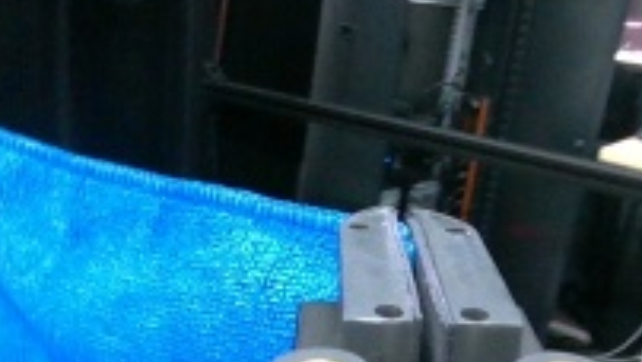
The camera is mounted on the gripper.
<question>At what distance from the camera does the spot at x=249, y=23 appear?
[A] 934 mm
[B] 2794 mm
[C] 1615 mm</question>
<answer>[C] 1615 mm</answer>
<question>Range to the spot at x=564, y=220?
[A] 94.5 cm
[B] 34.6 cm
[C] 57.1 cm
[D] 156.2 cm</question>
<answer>[D] 156.2 cm</answer>
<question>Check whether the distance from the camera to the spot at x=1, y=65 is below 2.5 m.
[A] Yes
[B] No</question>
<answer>[A] Yes</answer>
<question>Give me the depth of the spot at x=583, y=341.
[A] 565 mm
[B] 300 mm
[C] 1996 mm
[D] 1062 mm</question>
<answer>[C] 1996 mm</answer>
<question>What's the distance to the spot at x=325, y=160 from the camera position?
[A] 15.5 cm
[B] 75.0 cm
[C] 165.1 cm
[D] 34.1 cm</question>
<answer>[C] 165.1 cm</answer>
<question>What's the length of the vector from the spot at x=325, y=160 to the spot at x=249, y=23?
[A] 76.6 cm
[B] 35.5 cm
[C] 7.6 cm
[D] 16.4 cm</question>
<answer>[B] 35.5 cm</answer>
